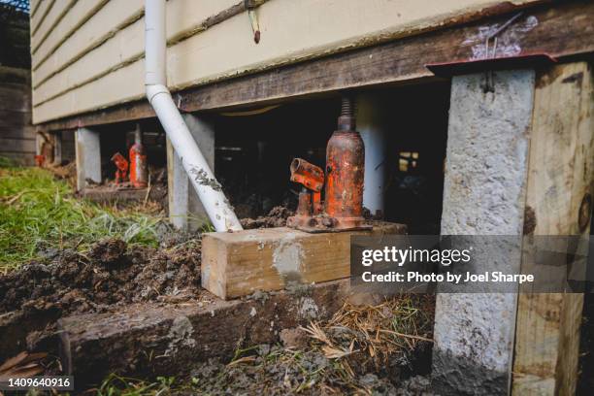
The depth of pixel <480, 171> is 80.4 cm.
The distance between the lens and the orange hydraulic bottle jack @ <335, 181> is 100.1 cm.
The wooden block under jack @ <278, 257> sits 92.8 cm from the camera.
